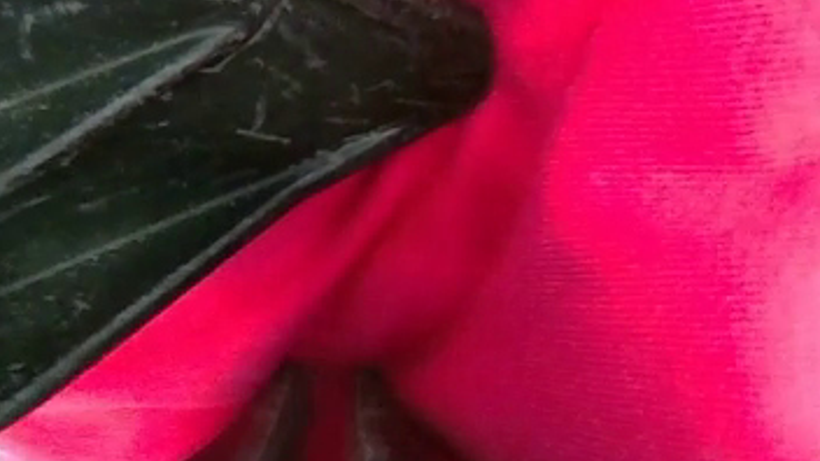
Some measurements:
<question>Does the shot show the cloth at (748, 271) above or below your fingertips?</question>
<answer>above</answer>
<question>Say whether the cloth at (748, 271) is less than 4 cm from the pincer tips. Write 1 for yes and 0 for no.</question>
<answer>0</answer>
